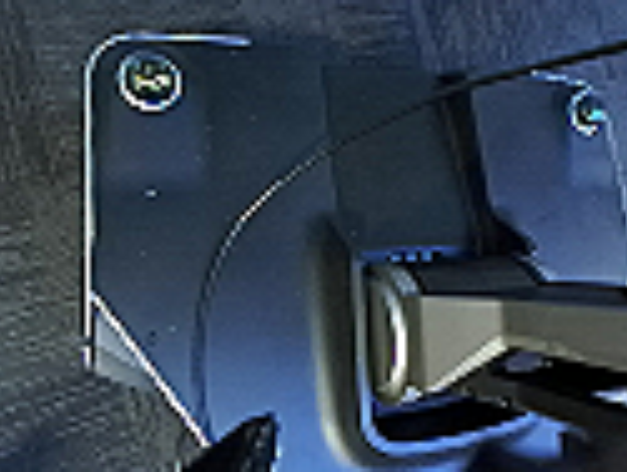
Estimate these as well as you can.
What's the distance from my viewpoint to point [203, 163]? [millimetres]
429
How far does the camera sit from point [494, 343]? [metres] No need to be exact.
0.29
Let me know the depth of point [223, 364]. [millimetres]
395
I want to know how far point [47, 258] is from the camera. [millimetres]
635
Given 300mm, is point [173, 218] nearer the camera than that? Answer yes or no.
no
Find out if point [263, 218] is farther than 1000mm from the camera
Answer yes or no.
no
